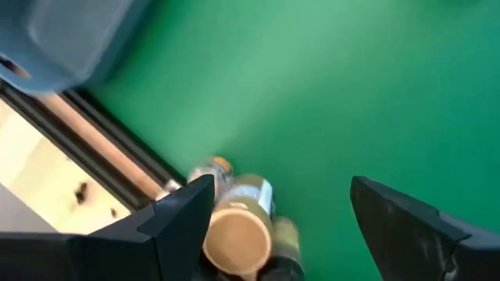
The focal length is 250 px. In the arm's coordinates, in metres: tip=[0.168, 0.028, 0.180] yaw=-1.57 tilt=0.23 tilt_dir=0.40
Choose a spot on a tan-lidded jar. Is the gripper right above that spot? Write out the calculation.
Tan-lidded jar: at (238, 240)
Spot straight below the gripper: (276, 134)
Gap right in the image ≈ -0.029 m
Gap up in the image ≈ -0.071 m
Image right, in the arm's axes = (cos(yaw), sin(yaw)) = (cos(-1.57), sin(-1.57)) = (0.001, -1.000)
Image up, in the arm's axes = (-sin(yaw), cos(yaw)) = (1.000, 0.001)
Move = gap right × image right + gap up × image up = -0.029 × (0.001, -1.000) + (-0.071) × (1.000, 0.001) = (-0.071, 0.029) m
New position = tip + move = (0.168, 0.028) + (-0.071, 0.029) = (0.097, 0.057) m
Distance to move = √((-0.071)² + 0.029²) = 0.077 m
Lined up (within 0.02 m)? 0.077 ≥ 0.02, so no
